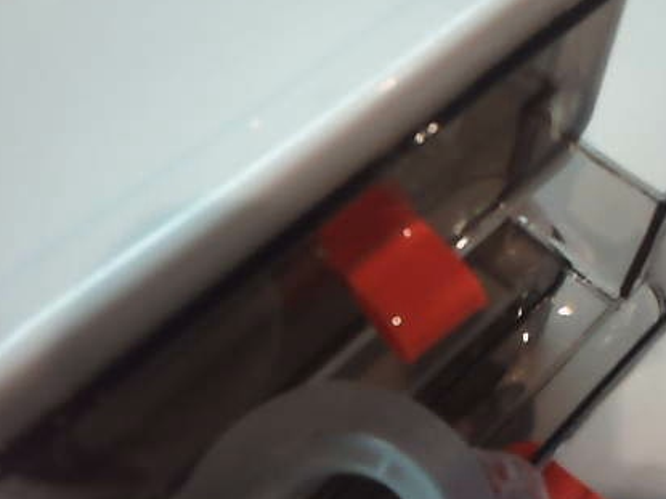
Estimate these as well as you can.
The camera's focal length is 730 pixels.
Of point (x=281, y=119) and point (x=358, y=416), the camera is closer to point (x=281, y=119).
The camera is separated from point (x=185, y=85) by 4 inches.
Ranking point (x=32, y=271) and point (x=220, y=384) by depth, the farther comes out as point (x=220, y=384).
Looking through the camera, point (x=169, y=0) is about 4 inches away.
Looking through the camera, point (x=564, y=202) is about 7 inches away.
